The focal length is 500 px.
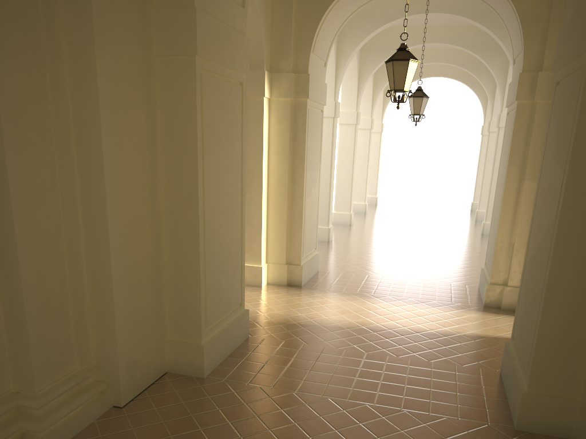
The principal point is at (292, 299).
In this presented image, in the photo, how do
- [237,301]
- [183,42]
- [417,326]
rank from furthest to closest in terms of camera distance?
[417,326] > [237,301] > [183,42]

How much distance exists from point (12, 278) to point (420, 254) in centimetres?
1124

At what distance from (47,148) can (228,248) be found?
254 centimetres

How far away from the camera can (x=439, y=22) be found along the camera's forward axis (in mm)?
15596

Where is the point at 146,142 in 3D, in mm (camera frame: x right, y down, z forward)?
(-1523, -1628, 5198)

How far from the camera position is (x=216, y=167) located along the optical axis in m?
5.84

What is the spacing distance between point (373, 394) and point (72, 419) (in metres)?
3.21

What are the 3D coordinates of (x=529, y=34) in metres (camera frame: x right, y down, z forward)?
(3.77, -4.24, 8.01)

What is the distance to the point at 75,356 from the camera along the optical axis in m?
5.03

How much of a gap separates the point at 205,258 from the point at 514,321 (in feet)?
12.7

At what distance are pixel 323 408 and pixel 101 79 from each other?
12.7 ft

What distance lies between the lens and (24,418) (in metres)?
4.50

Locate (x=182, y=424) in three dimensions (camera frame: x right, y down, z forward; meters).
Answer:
(-1.12, 1.26, 5.05)

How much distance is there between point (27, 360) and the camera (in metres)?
4.48

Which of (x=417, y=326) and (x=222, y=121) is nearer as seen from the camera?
(x=222, y=121)

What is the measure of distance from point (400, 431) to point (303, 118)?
6439mm

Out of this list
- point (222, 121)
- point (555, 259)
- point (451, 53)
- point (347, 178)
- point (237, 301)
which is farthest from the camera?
point (451, 53)

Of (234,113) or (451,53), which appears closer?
(234,113)

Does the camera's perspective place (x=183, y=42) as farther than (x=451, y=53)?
No

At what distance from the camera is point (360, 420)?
17.2ft

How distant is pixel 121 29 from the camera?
4619 millimetres

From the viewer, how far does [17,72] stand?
13.0ft

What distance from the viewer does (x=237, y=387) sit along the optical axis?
5.85m
